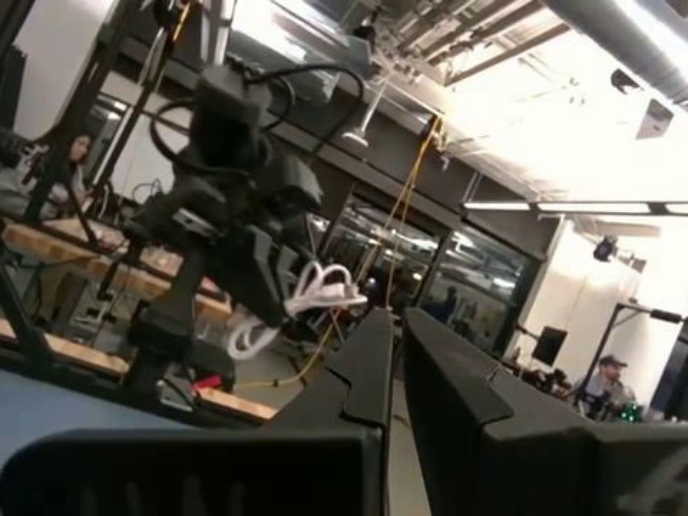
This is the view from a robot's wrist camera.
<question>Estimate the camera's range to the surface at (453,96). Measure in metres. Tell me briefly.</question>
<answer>Depth: 3.97m.</answer>
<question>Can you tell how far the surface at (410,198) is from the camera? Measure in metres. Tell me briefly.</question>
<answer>I'd estimate 4.70m.</answer>
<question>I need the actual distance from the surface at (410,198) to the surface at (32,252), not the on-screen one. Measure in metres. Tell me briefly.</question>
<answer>Just about 3.65m.</answer>
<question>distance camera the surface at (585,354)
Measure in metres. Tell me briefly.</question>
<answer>About 4.11m from the camera.</answer>
